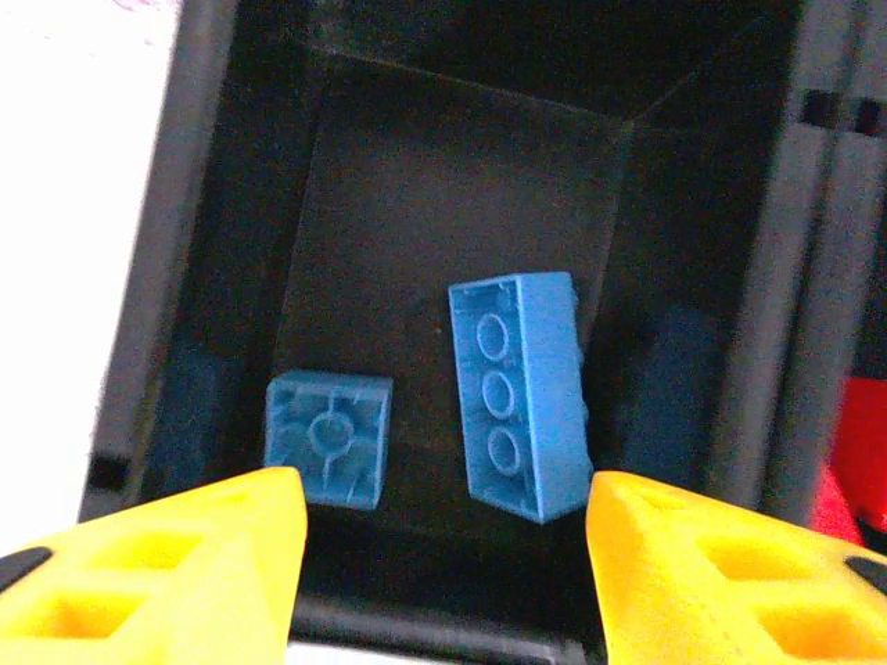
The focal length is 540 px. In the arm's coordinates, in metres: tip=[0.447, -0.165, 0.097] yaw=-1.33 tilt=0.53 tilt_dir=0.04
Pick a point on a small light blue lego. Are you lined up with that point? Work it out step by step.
Small light blue lego: pixel (325, 419)
Spot straight below the gripper: (419, 424)
Gap right in the image ≈ -0.027 m
Gap up in the image ≈ 0.006 m
Image right, in the arm's axes = (cos(yaw), sin(yaw)) = (cos(-1.33), sin(-1.33)) = (0.238, -0.971)
Image up, in the arm's axes = (-sin(yaw), cos(yaw)) = (0.971, 0.238)
Move = gap right × image right + gap up × image up = -0.027 × (0.238, -0.971) + 0.006 × (0.971, 0.238) = (-0.001, 0.028) m
Goal = tip + move = (0.447, -0.165) + (-0.001, 0.028) = (0.446, -0.137) m
Length of the move = √((-0.001)² + 0.028²) = 0.028 m
Lined up (within 0.02 m)? 0.028 ≥ 0.02, so no
